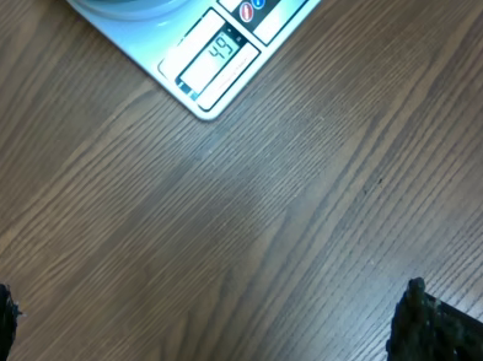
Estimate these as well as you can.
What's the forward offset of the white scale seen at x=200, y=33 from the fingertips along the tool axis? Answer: 268 millimeters
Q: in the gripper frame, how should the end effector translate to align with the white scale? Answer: 6 millimeters to the left, 26 millimeters up
